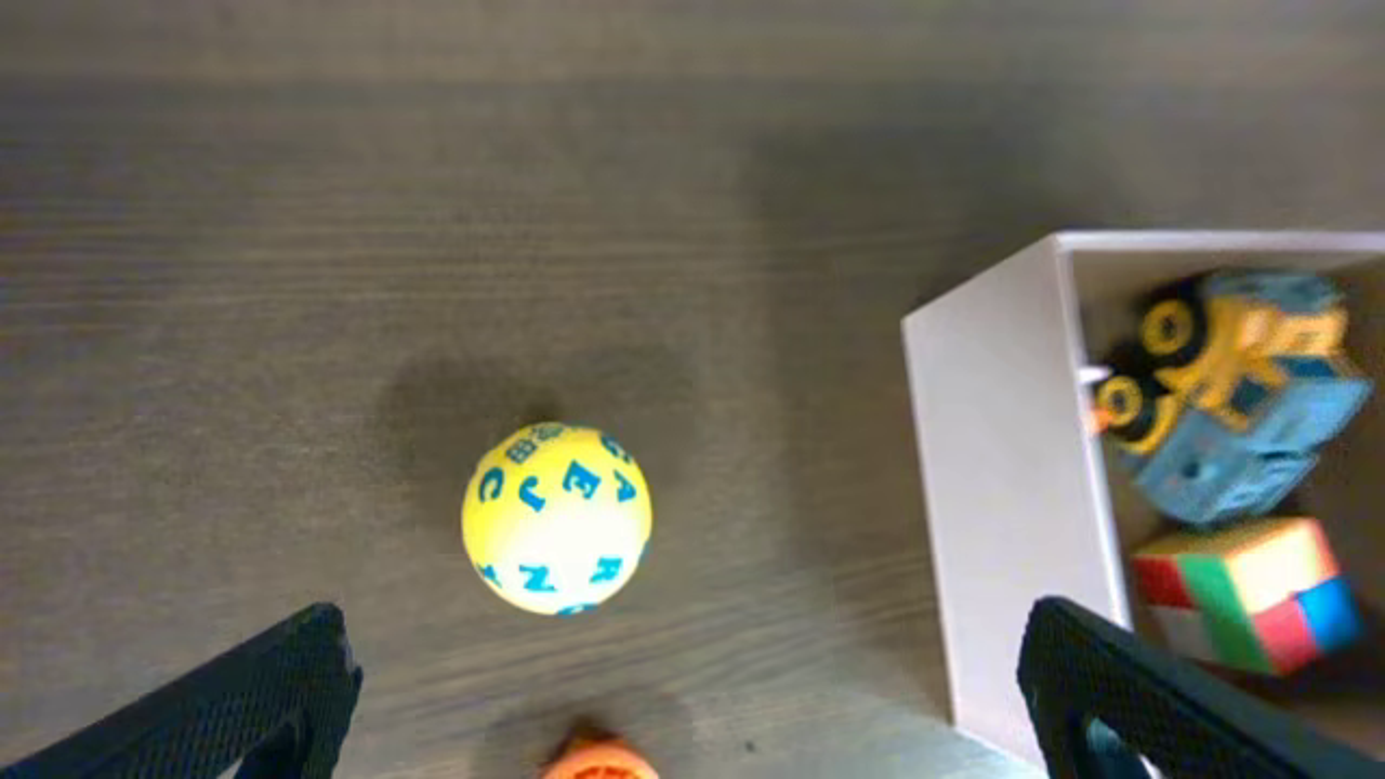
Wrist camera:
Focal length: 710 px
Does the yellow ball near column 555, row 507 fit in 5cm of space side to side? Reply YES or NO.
NO
